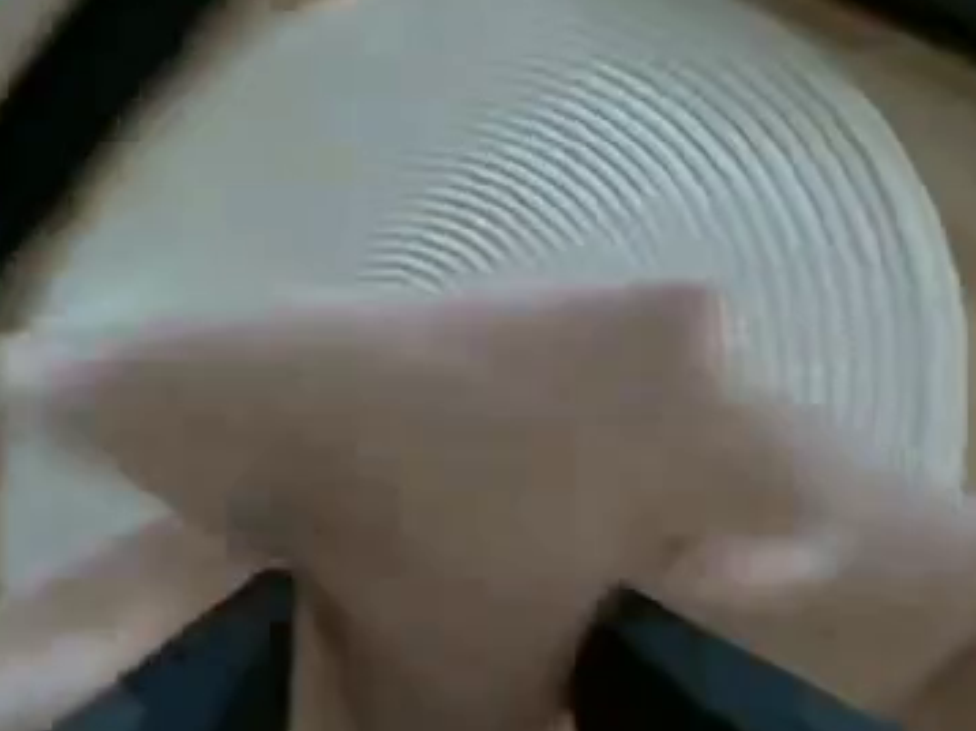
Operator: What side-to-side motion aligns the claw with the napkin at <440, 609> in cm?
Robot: 0.1 to the left
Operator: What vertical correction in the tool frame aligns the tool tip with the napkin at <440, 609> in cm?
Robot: 0.3 up
